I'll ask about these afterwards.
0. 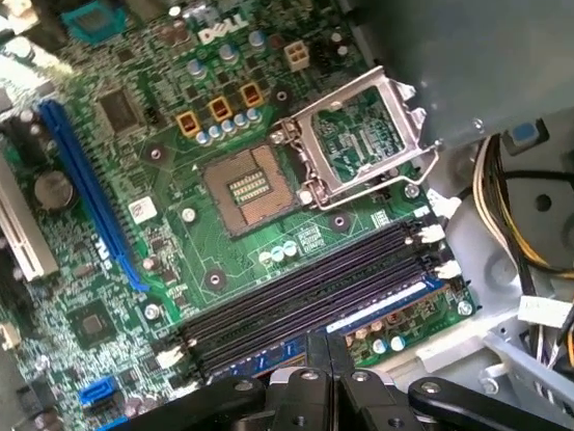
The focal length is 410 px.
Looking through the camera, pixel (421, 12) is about 16.2 centimeters away.
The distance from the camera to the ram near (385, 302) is 20.1 centimeters.
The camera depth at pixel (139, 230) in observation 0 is 22.5 centimeters.
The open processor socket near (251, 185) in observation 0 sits 22.4 centimeters from the camera.
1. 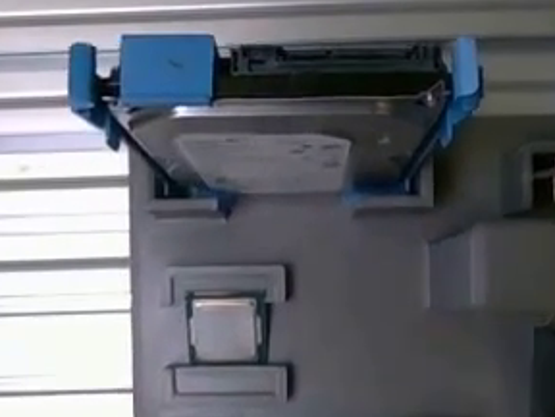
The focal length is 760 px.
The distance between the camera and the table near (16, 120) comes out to 38.3 centimeters.
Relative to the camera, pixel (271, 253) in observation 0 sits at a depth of 21.9 centimeters.
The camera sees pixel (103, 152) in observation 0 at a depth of 22.4 centimeters.
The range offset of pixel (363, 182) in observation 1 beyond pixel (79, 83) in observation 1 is 11.8 centimeters.
